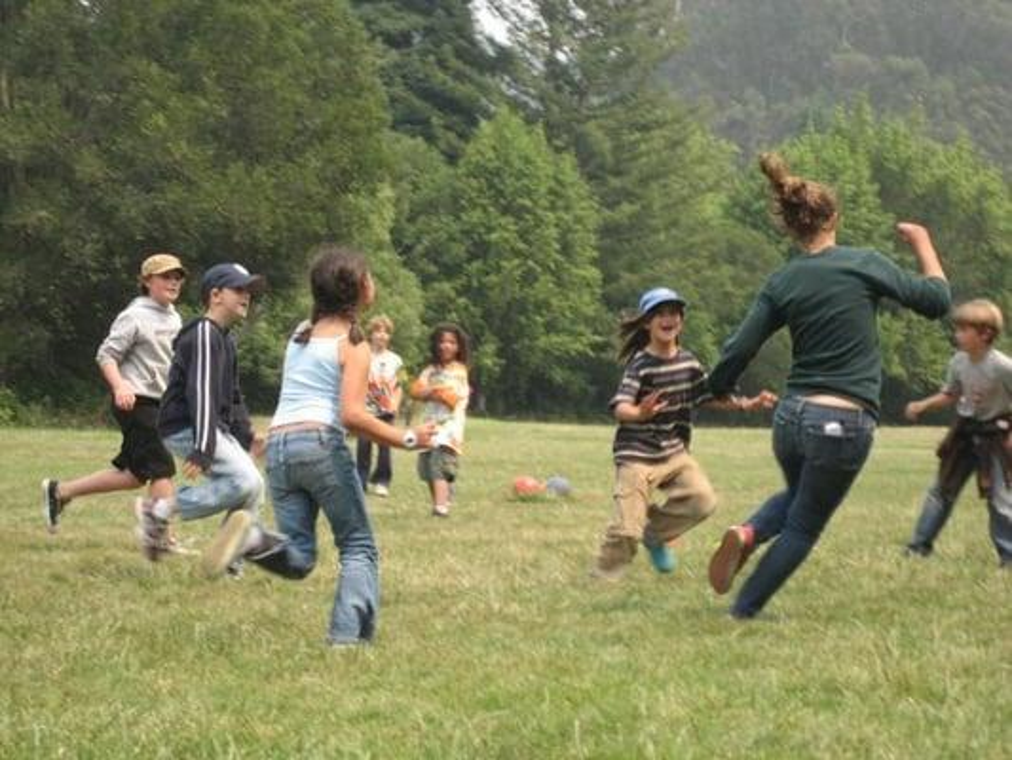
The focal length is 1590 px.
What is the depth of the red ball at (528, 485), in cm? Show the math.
Endpoints: (512, 486), (545, 486)
True size ≈ 32.4 cm
Size in the image = 545 - 512 = 33 px
Distance from the camera = focal length · true size / size in the image = 1590 · 32.4 / 33 = 1561.1 cm
